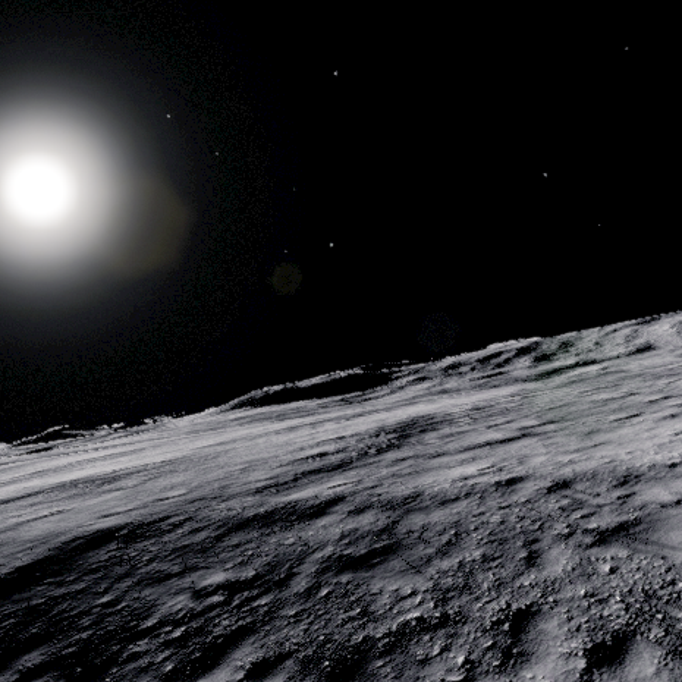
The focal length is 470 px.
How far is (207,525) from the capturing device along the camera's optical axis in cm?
1191

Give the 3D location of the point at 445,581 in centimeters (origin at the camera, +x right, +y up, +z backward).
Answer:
(154, -352, -717)

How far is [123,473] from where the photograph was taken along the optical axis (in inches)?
981

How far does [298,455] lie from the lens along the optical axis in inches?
757

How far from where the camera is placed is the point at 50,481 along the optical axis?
2803cm

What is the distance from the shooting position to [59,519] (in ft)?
52.7

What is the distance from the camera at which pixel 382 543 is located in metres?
8.80

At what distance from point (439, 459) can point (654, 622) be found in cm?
794

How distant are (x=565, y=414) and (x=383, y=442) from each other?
6538 mm

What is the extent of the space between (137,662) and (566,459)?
28.6 feet

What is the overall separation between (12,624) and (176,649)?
4503mm

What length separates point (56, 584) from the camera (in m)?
10.9

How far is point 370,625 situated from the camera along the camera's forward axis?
6691mm

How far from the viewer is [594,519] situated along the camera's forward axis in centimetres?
761

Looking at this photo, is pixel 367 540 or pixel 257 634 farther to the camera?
pixel 367 540

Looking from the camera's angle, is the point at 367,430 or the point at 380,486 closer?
the point at 380,486

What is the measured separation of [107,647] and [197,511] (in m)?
5.35

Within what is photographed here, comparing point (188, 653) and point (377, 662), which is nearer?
point (377, 662)

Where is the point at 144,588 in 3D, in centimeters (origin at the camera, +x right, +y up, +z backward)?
(-378, -477, -960)

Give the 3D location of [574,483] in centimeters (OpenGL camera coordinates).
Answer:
(441, -268, -899)

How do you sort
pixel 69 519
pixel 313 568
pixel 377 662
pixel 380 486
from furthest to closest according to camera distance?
pixel 69 519 > pixel 380 486 > pixel 313 568 > pixel 377 662

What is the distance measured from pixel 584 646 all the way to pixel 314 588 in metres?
4.12

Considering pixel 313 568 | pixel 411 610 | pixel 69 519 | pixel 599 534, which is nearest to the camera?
pixel 411 610
